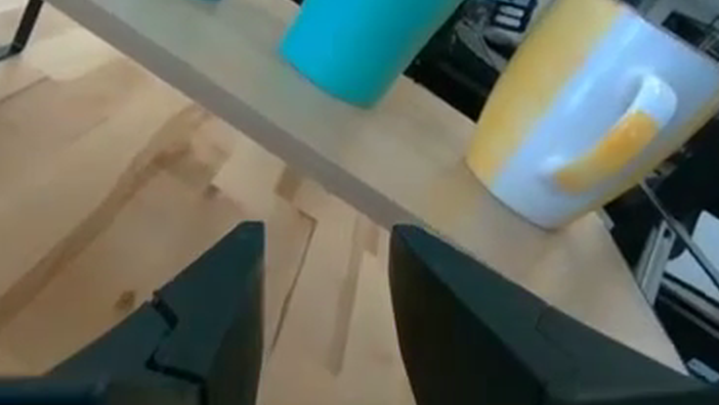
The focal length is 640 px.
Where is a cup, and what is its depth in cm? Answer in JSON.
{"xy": [608, 90], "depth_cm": 27.1}
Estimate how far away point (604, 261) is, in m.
0.320
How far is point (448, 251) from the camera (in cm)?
9.3
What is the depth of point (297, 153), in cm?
25.2
